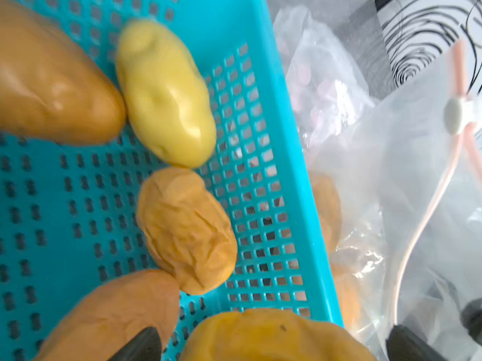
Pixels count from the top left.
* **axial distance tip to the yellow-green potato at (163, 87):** 10.8 centimetres
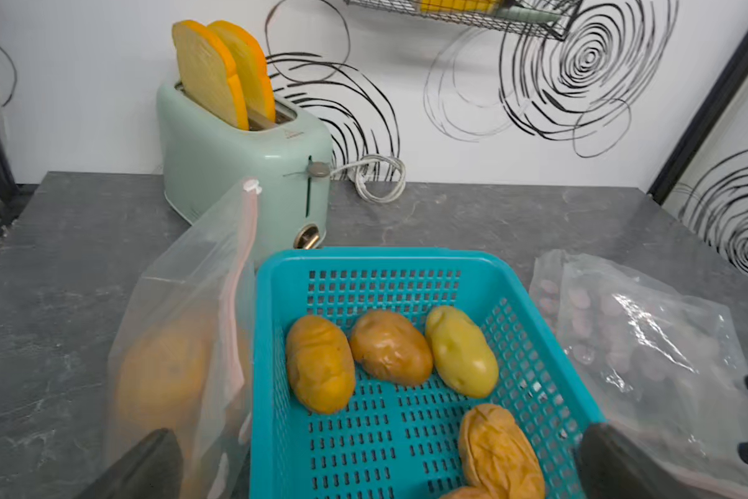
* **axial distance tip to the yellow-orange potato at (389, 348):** 24.0 centimetres
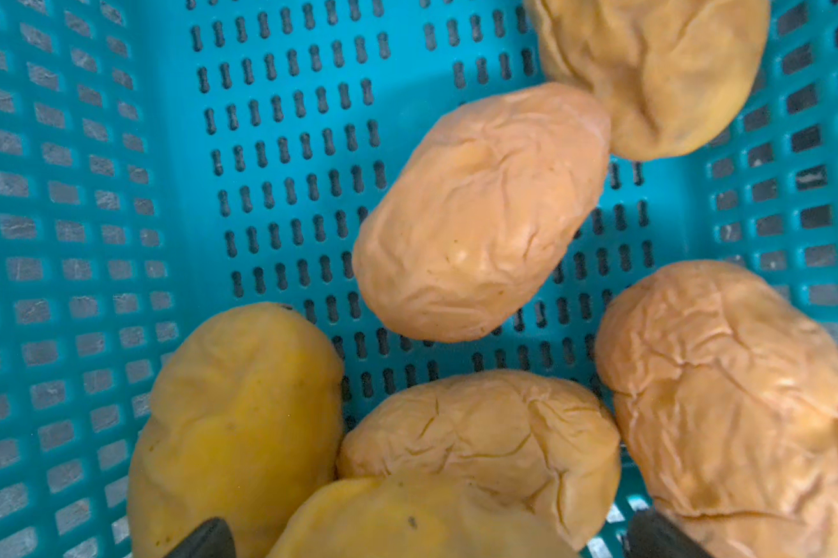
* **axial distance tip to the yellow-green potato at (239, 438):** 2.3 centimetres
